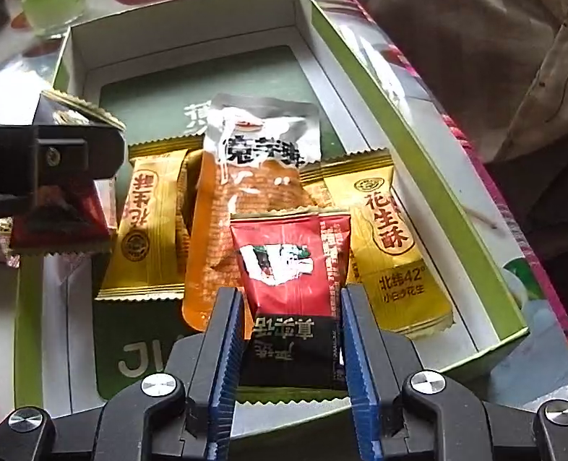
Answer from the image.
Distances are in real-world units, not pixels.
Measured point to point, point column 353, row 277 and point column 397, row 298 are 0.016 m apart.
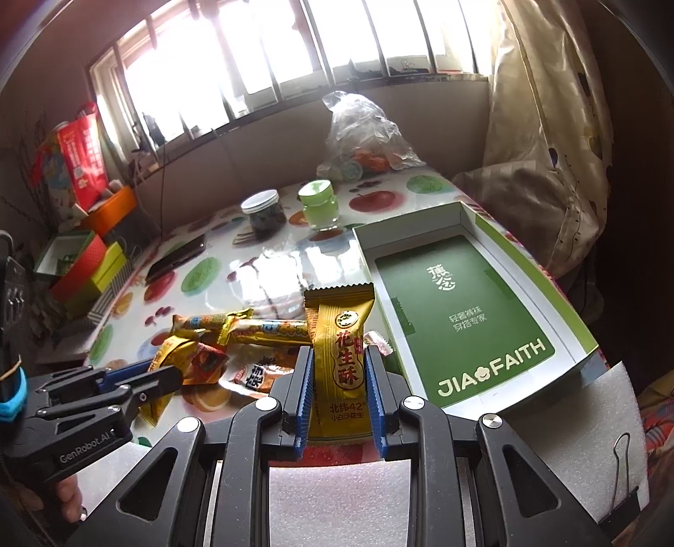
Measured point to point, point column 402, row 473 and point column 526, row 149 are 0.736 m apart.
